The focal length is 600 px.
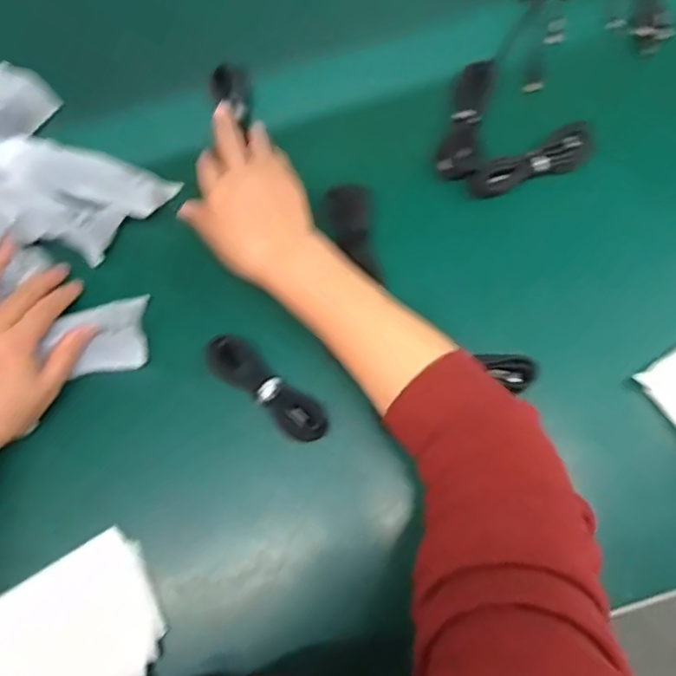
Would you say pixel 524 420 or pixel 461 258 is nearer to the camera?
pixel 524 420

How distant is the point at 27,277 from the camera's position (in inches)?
19.48

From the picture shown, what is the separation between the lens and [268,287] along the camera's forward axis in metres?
0.470

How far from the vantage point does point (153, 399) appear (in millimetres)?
490

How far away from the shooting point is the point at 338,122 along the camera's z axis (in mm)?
553

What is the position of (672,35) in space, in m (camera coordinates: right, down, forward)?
(0.309, -0.280, 0.552)

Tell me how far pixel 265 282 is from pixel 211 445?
14.0 centimetres

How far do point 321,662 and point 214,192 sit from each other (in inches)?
14.09

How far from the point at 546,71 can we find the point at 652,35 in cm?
10.6

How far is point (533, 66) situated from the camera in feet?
1.815

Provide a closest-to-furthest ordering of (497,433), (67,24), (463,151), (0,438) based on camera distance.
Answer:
1. (497,433)
2. (0,438)
3. (463,151)
4. (67,24)

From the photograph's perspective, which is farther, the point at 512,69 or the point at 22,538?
the point at 512,69

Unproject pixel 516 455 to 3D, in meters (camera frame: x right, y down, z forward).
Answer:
(0.104, 0.068, 0.347)

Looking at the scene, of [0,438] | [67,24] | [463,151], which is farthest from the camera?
[67,24]

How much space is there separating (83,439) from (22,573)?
10.7 centimetres

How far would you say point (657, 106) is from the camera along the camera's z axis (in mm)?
538

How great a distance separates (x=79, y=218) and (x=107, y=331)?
0.099 metres

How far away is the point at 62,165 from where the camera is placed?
518 millimetres

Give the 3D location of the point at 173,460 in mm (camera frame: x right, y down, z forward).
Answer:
(-134, 100, 486)

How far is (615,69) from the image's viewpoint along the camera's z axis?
0.550 m

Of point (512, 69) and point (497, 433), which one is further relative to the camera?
point (512, 69)

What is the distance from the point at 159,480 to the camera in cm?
48.6

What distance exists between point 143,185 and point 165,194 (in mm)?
20
